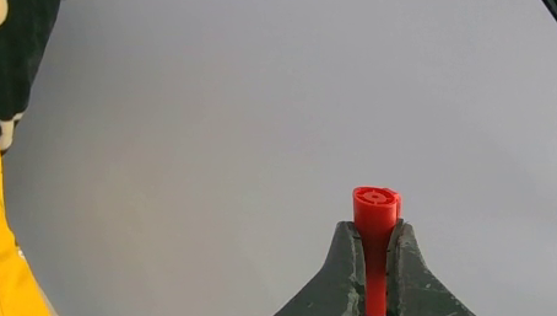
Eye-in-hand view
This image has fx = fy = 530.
The estimated depth of point x=425, y=143 from the camera is 34.4 in.
The z-distance from the camera to point x=203, y=122 is 36.3 in.
Looking through the camera, point x=552, y=266 is about 32.8 in away.
The depth of point x=135, y=228 is 36.1 in.
